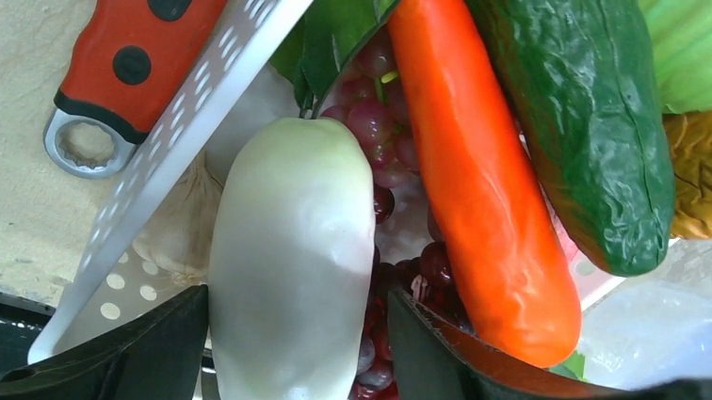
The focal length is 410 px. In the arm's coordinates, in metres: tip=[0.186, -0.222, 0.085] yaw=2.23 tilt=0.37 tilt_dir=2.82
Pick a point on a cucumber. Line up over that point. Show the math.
Cucumber: at (569, 46)
Where the gripper would land: (297, 294)
Offset right in the picture ≈ 0.073 m
Offset up in the picture ≈ 0.084 m
Picture right, in the arm's axes = (cos(yaw), sin(yaw)) = (cos(2.23), sin(2.23)) = (-0.612, 0.790)
Picture up, in the arm's axes = (-sin(yaw), cos(yaw)) = (-0.790, -0.612)
Move = offset right × picture right + offset up × picture up = 0.073 × (-0.612, 0.790) + 0.084 × (-0.790, -0.612) = (-0.111, 0.006) m
New position = tip + move = (0.186, -0.222) + (-0.111, 0.006) = (0.075, -0.216) m
Distance to move = √((-0.111)² + 0.006²) = 0.111 m
Lined up to begin with (within 0.02 m)? 0.111 ≥ 0.02, so no
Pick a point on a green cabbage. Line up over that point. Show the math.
Green cabbage: at (677, 18)
Where the gripper would land: (297, 294)
Offset right in the picture ≈ 0.113 m
Offset up in the picture ≈ 0.088 m
Picture right, in the arm's axes = (cos(yaw), sin(yaw)) = (cos(2.23), sin(2.23)) = (-0.612, 0.790)
Picture up, in the arm's axes = (-sin(yaw), cos(yaw)) = (-0.790, -0.612)
Move = offset right × picture right + offset up × picture up = 0.113 × (-0.612, 0.790) + 0.088 × (-0.790, -0.612) = (-0.139, 0.035) m
New position = tip + move = (0.186, -0.222) + (-0.139, 0.035) = (0.047, -0.187) m
Distance to move = √((-0.139)² + 0.035²) = 0.143 m
Lined up to begin with (within 0.02 m)? 0.143 ≥ 0.02, so no
